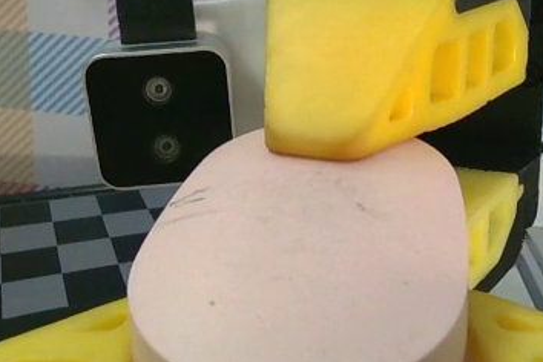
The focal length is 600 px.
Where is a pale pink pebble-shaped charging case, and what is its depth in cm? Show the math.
Pixel: (298, 286)
Opposite edges: (129, 299), (465, 299)
Apparent size = 465 - 129 = 336 px
Physical size ≈ 3.6 cm
Distance = focal length · physical size / apparent size = 600 · 3.6 / 336 = 6.4 cm
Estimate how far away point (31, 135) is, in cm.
66.8
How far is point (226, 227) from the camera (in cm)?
7.2
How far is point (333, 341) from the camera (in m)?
0.059
